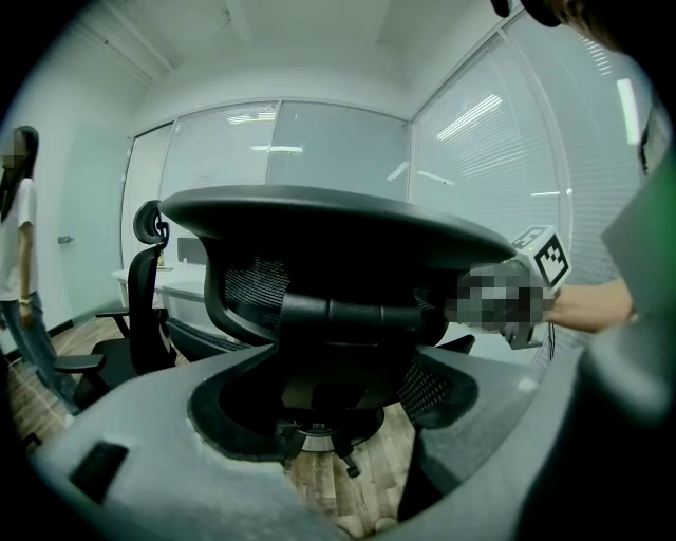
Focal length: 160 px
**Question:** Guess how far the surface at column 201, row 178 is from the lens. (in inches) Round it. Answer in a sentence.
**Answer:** The surface at column 201, row 178 appears at a camera distance of 43 in.

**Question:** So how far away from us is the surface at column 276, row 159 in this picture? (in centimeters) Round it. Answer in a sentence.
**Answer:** The range from the camera to the surface at column 276, row 159 is 117 cm.

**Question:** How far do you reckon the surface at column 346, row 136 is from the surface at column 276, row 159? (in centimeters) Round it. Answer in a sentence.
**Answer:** A straight line from the surface at column 346, row 136 to the surface at column 276, row 159 would be 66 cm long.

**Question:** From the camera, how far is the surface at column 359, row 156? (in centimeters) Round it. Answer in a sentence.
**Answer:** From where the picture was taken, the surface at column 359, row 156 is about 125 cm away.

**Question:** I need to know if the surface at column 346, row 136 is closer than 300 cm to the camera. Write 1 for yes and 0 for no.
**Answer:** 1

